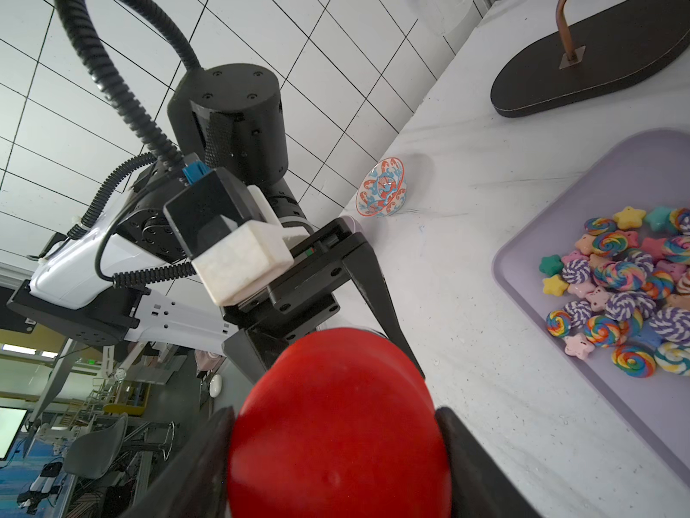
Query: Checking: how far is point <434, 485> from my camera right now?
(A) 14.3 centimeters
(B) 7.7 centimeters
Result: B
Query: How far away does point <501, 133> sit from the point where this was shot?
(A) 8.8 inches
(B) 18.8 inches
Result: B
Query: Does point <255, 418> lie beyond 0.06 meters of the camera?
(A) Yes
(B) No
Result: A
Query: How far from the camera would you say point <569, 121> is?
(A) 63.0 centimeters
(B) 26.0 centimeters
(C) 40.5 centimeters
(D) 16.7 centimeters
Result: C
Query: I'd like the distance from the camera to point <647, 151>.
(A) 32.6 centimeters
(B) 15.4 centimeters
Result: A
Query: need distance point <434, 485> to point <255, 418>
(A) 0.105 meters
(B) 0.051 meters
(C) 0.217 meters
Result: B
